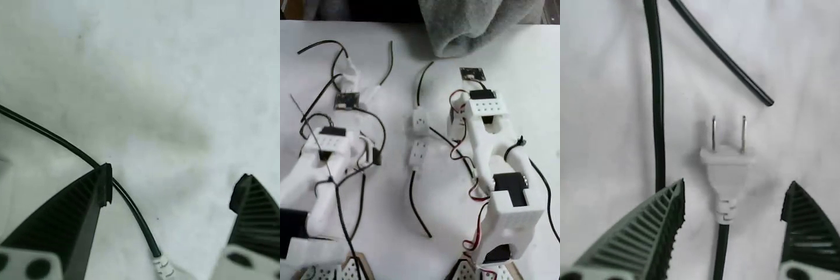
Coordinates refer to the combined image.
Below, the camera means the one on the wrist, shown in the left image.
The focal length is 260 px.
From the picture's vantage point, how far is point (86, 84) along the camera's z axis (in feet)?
0.488

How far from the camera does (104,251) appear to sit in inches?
7.56

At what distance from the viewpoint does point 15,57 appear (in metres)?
0.141

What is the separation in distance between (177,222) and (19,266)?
13.4 cm

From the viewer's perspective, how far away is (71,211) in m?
0.098

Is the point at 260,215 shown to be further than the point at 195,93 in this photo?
No

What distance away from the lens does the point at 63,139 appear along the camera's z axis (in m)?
0.155

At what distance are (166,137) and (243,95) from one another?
0.160 feet

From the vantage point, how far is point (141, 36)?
137mm

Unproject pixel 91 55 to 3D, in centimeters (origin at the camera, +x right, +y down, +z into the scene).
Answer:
(-2.6, -4.6, 14.2)

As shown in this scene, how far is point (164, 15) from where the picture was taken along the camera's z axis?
5.18 inches

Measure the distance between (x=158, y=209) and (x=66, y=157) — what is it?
7.2 cm

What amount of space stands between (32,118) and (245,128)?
4.96 inches

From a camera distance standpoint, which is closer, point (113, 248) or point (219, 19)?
point (219, 19)

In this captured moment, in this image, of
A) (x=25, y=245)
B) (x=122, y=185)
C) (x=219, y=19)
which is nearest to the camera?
(x=25, y=245)

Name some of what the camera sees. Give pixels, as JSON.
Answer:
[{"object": "thin black cord", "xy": [54, 137]}]

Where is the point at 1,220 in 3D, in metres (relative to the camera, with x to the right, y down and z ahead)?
(-0.092, 0.053, 0.170)

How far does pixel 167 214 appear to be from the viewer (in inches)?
7.30
